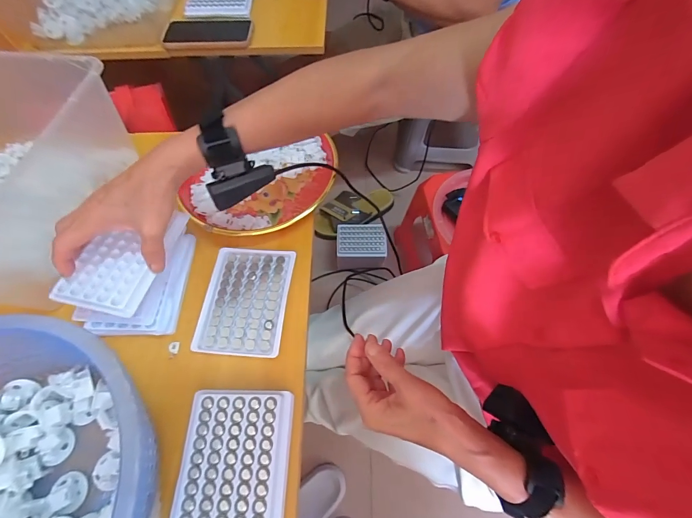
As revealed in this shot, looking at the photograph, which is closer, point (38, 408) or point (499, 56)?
point (499, 56)

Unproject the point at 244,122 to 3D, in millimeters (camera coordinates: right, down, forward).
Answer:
(-91, -123, 302)

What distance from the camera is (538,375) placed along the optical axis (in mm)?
292

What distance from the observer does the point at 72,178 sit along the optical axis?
46.0cm

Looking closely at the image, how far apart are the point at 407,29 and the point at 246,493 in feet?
3.23

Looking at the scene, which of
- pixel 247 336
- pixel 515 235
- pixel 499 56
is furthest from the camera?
pixel 247 336

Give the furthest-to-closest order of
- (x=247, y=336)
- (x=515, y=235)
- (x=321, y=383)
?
(x=321, y=383) → (x=247, y=336) → (x=515, y=235)

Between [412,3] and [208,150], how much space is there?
0.57 metres

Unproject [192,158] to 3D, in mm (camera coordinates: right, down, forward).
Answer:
(-140, -92, 308)

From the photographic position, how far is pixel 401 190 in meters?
1.05

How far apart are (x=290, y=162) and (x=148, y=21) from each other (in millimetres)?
468

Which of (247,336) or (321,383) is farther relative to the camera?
(321,383)

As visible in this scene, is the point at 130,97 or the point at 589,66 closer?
the point at 589,66

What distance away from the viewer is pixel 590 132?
19.9 centimetres

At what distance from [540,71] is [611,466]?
0.26 metres

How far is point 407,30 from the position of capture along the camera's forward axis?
0.85 meters

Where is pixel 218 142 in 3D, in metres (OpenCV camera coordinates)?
(-0.113, -0.104, 0.300)

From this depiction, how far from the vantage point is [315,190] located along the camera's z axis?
0.47 metres

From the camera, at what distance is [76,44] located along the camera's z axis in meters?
0.63

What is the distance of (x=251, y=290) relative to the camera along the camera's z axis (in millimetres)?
399

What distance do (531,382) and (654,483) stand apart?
0.348 feet

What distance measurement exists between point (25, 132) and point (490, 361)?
78.7cm

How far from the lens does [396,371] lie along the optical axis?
0.29 m
